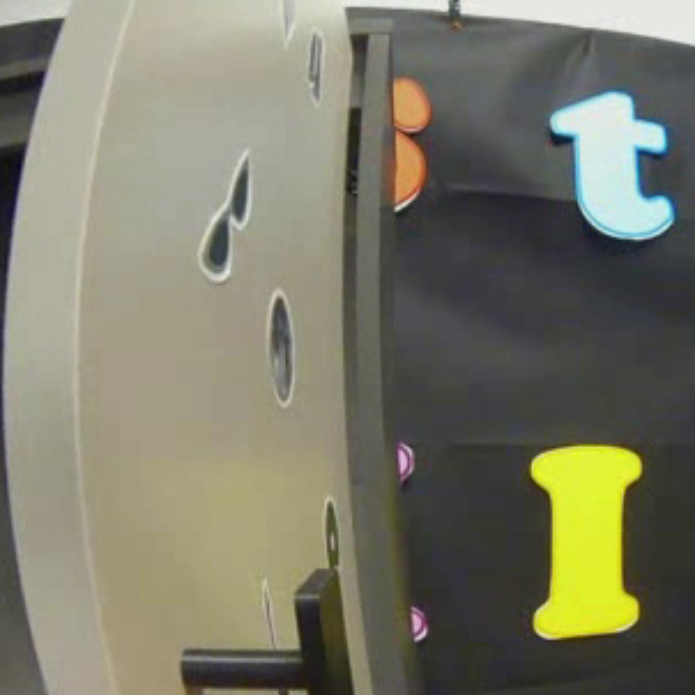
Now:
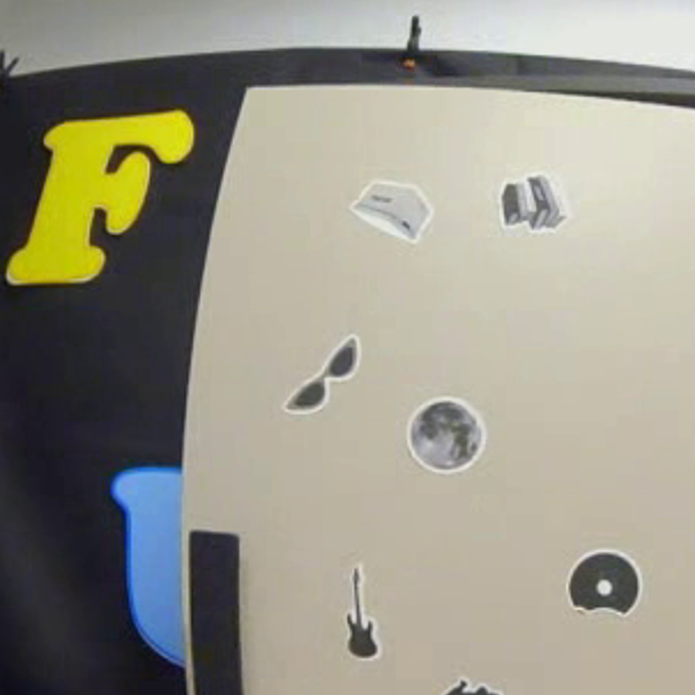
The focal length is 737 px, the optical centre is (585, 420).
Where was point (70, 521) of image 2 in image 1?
out of view
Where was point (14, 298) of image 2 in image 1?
out of view
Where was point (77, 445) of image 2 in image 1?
out of view
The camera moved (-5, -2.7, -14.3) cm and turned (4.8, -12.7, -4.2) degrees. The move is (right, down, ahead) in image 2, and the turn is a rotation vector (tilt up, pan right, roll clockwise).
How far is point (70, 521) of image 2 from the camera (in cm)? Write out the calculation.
Match in image 1: out of view, so can't triangulate
Depth ~ 84.6 cm
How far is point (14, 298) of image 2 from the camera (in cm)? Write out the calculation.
Match in image 1: out of view, so can't triangulate
Depth ~ 83.9 cm
